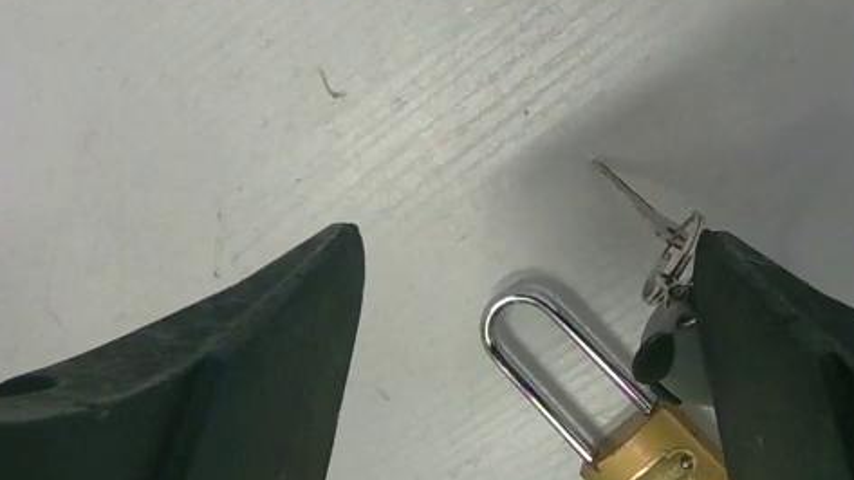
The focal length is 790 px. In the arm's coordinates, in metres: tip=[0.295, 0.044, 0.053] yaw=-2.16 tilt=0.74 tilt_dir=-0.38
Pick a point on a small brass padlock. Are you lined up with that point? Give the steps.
Small brass padlock: at (658, 475)
Spot straight below the gripper: (570, 189)
Gap right in the image ≈ 0.024 m
Gap up in the image ≈ -0.070 m
Image right, in the arm's axes = (cos(yaw), sin(yaw)) = (cos(-2.16), sin(-2.16)) = (-0.556, -0.831)
Image up, in the arm's axes = (-sin(yaw), cos(yaw)) = (0.831, -0.556)
Move = gap right · image right + gap up · image up = 0.024 · (-0.556, -0.831) + (-0.070) · (0.831, -0.556) = (-0.072, 0.019) m
Target = tip + move = (0.295, 0.044) + (-0.072, 0.019) = (0.223, 0.063) m
Length of the move = √((-0.072)² + 0.019²) = 0.074 m
Lined up (within 0.02 m)? 0.074 ≥ 0.02, so no
